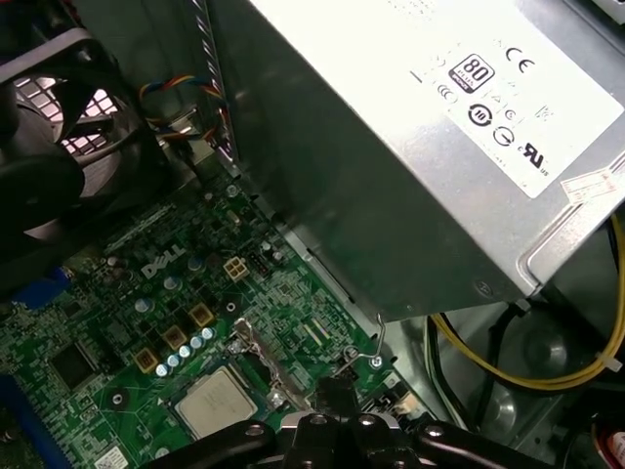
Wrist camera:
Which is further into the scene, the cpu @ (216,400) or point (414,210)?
the cpu @ (216,400)

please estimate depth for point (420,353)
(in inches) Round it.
around 9 inches

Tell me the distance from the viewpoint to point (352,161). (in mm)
around 119 millimetres

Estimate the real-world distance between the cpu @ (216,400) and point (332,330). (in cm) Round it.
around 7 centimetres

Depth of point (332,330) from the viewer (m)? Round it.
around 0.22 metres

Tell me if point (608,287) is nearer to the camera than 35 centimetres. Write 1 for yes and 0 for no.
1

